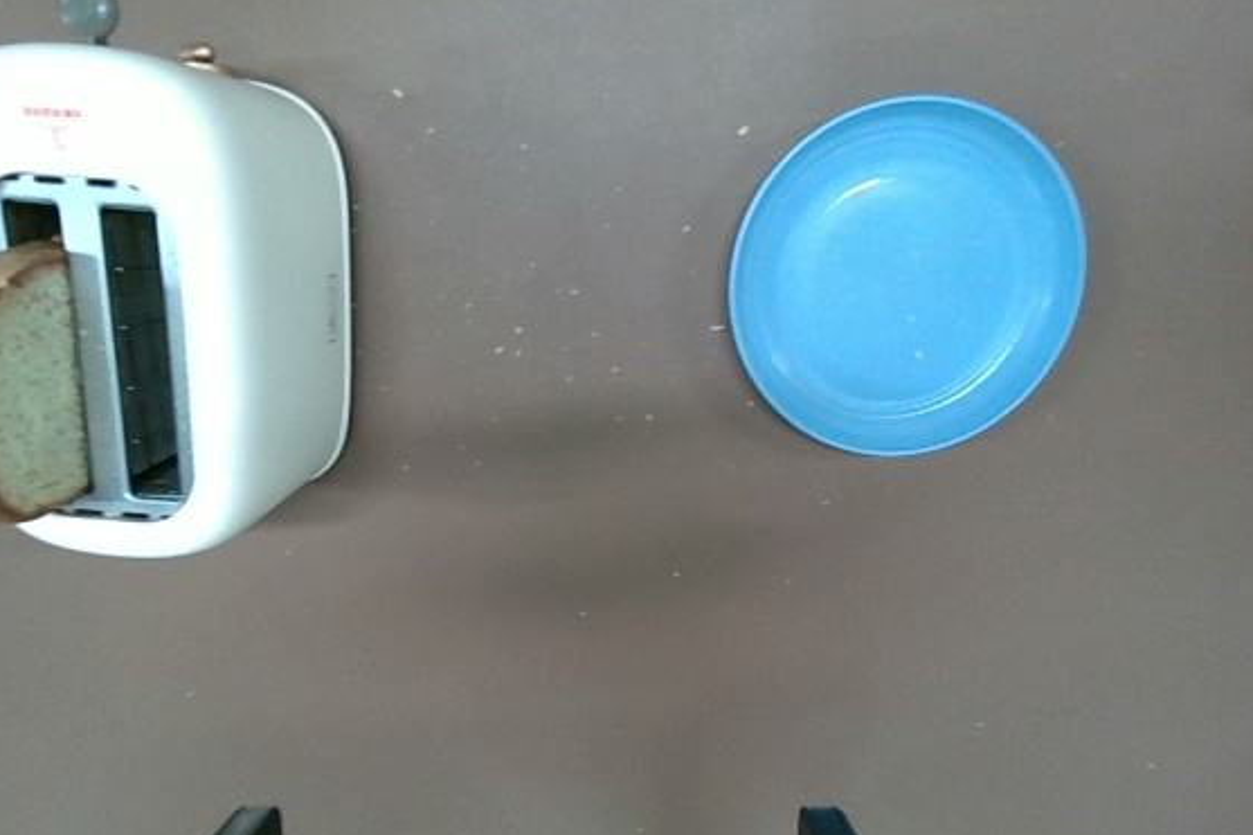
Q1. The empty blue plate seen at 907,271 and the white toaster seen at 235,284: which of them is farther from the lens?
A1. the empty blue plate

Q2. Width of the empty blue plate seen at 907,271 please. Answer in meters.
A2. about 0.200 m

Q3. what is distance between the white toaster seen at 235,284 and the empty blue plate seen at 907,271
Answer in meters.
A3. about 0.364 m

